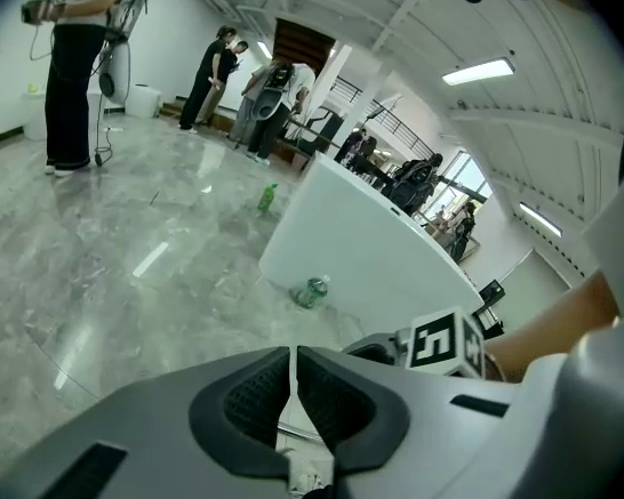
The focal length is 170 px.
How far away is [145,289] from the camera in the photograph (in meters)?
0.450

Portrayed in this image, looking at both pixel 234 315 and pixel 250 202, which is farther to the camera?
pixel 250 202

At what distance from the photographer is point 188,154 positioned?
4.575 feet

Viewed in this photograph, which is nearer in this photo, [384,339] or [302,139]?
[384,339]

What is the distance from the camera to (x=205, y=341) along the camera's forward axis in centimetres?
46.3

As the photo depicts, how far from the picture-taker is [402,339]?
19.0 cm

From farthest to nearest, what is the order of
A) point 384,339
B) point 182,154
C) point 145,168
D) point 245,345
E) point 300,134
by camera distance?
point 300,134
point 182,154
point 145,168
point 245,345
point 384,339

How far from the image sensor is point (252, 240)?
3.221 feet

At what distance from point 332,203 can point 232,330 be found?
23.12 inches

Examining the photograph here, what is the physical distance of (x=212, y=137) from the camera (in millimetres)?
2212

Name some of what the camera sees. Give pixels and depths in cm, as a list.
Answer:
- green bottle [311,292]: 76.8 cm
- white bathtub [377,259]: 74.3 cm

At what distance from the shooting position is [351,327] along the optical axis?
904 mm

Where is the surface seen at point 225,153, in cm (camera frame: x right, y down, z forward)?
(-106.5, -124.3, 191.2)

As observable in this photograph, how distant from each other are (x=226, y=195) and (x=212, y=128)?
9.299ft

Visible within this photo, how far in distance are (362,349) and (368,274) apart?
57.8cm

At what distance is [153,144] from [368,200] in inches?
82.01

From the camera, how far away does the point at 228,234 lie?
2.961 feet

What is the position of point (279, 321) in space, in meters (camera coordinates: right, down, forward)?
(-0.137, 0.308, 0.690)
